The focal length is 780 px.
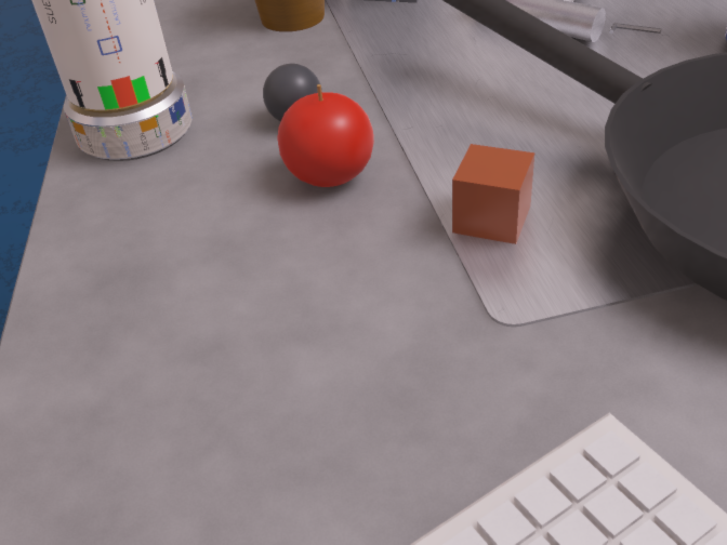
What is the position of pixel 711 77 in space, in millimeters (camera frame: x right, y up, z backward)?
(228, 128, -507)

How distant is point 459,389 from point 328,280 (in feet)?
0.351

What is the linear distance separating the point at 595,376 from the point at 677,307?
68mm

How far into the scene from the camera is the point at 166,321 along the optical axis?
426 mm

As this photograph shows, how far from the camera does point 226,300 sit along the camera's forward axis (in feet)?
1.429

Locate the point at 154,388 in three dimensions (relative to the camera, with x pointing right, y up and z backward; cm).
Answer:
(-10.4, -5.8, -39.1)

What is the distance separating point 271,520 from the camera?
0.330 metres

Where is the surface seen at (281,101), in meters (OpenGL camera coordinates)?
(-0.057, 0.119, -0.544)

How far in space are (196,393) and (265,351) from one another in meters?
0.041

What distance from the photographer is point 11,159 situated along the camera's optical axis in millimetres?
2106

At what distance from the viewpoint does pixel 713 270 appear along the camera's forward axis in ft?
1.253

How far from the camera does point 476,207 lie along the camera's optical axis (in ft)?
1.450

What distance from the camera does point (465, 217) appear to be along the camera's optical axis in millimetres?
450

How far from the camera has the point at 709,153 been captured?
0.495 m

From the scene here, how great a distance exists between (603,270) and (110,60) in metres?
0.334

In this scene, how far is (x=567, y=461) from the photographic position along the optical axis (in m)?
0.320

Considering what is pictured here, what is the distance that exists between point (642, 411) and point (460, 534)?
113 mm
